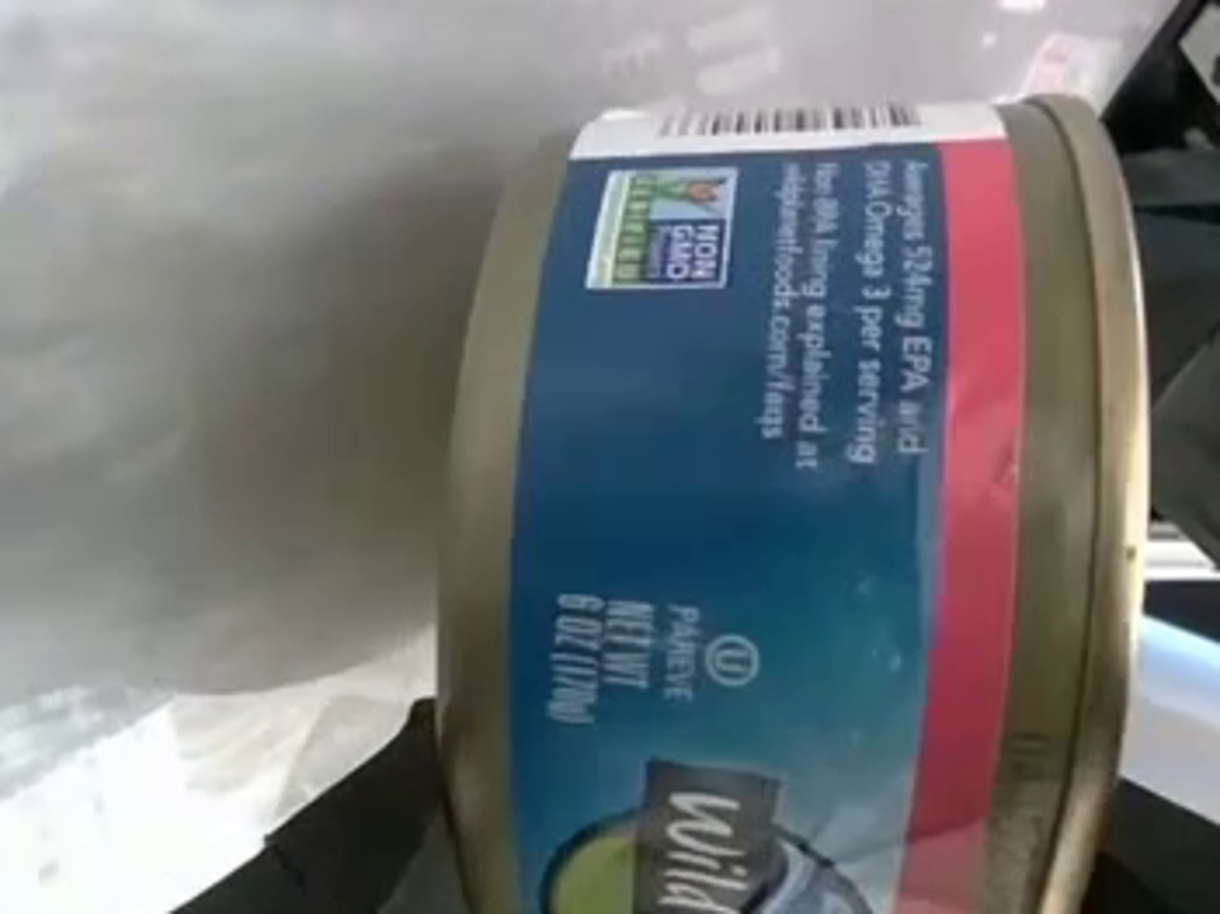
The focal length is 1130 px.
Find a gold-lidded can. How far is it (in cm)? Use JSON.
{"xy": [790, 582], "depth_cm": 7.0}
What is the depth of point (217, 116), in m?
0.07
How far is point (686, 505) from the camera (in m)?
0.07
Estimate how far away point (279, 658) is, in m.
0.10
